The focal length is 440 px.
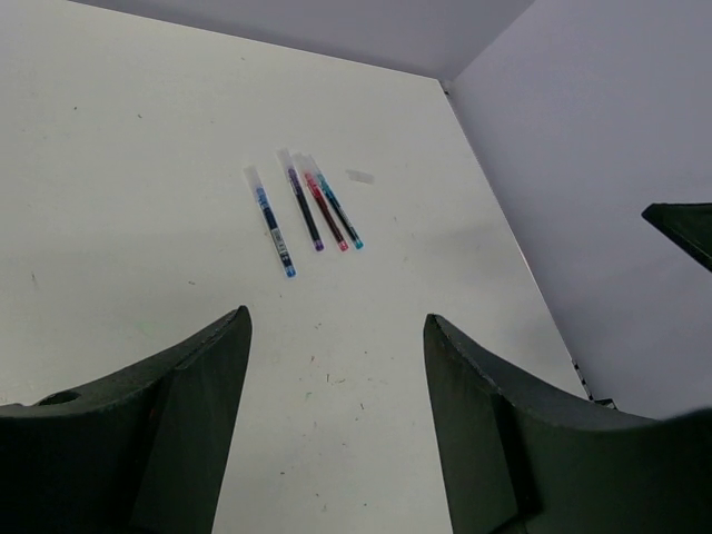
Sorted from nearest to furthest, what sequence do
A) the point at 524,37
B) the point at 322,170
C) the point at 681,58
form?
1. the point at 322,170
2. the point at 681,58
3. the point at 524,37

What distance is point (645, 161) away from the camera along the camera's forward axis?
69.4cm

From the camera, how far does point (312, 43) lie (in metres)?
0.67

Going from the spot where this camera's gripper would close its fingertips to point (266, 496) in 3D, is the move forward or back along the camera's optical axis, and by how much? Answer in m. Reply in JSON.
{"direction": "forward", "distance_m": 0.244}

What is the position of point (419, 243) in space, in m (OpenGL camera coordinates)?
(0.098, 0.040, -0.651)

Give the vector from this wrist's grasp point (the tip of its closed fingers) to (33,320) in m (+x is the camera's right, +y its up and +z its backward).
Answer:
(-0.249, -0.023, -0.193)

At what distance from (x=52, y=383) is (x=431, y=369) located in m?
0.33

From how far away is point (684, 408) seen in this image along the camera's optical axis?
706 millimetres

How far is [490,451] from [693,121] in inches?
30.84

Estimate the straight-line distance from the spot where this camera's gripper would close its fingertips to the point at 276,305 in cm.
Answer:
33.4

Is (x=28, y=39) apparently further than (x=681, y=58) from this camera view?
No

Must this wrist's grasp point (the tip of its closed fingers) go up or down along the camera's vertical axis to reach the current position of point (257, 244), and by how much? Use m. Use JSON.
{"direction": "up", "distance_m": 0.047}

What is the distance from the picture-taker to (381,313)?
555 millimetres

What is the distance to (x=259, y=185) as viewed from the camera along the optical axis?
52.2cm

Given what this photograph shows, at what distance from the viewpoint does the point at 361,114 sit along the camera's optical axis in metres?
0.69

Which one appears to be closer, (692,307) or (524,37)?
(692,307)

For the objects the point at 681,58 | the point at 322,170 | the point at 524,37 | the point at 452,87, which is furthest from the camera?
the point at 452,87

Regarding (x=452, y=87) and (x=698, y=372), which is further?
(x=452, y=87)

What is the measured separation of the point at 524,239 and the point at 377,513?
61.0cm

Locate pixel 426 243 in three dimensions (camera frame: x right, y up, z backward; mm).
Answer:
(109, 41, -660)

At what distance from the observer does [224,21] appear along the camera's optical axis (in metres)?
0.57

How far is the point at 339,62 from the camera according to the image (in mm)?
709

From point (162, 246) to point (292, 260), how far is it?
14.1cm

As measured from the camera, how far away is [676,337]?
699mm

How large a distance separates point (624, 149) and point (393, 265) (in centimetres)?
45.3

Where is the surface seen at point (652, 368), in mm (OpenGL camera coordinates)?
(506, -168, -731)

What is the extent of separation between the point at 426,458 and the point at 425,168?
0.46 meters
